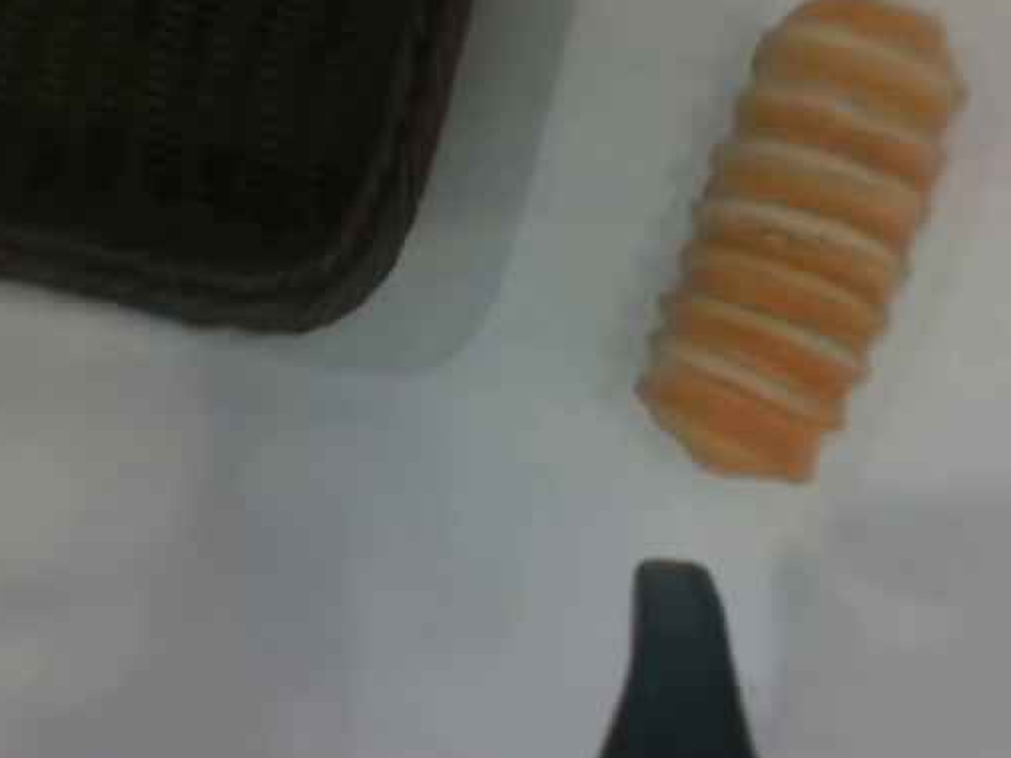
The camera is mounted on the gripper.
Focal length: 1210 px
If the left half of the photo were blacked out, could you still see the part of the basket @ (156, 76)?
No.
If this photo were printed as a transparency, would the basket @ (156, 76) appear on the left or right when viewed face-up?
Left.
